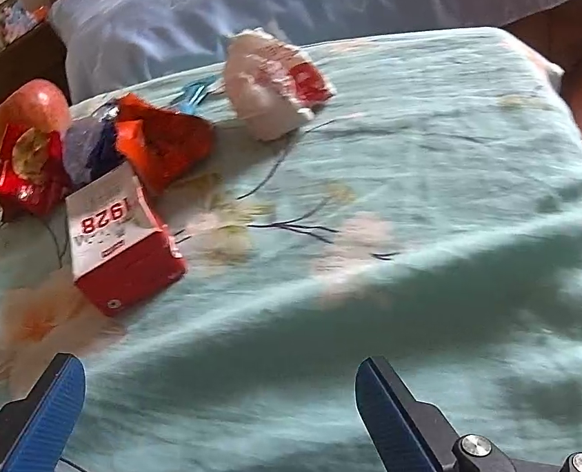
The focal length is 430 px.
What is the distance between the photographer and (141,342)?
0.18 meters

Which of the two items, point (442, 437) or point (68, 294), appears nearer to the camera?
point (442, 437)

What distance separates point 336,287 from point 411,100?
0.510 feet

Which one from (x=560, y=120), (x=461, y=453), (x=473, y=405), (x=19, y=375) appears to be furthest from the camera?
(x=560, y=120)

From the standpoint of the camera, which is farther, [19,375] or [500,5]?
[500,5]

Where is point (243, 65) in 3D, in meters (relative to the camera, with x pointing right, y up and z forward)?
(-0.025, 0.101, 0.237)

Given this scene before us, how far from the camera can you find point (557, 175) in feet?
0.59

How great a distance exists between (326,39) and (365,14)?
0.257 feet

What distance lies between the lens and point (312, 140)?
0.835 feet

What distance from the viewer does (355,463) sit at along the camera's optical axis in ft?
0.40

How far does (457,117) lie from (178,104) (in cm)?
20.4

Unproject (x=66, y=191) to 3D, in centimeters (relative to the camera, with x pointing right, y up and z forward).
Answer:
(-17.3, 3.6, 29.7)

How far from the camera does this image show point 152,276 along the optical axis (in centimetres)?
19.4

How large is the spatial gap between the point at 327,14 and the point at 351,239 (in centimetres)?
44.6

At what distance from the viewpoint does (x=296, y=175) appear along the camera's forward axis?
0.23 meters

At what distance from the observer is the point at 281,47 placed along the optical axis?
243 millimetres

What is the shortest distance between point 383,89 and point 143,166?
0.17 meters

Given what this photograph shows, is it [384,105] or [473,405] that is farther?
[384,105]

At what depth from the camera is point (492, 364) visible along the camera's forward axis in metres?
0.14

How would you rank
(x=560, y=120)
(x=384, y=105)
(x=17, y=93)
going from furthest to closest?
(x=17, y=93) → (x=384, y=105) → (x=560, y=120)

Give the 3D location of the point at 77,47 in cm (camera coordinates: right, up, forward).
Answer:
(-31.2, 29.3, 54.0)

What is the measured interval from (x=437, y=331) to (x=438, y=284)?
1.8 cm

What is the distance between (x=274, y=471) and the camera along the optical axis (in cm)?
12.6
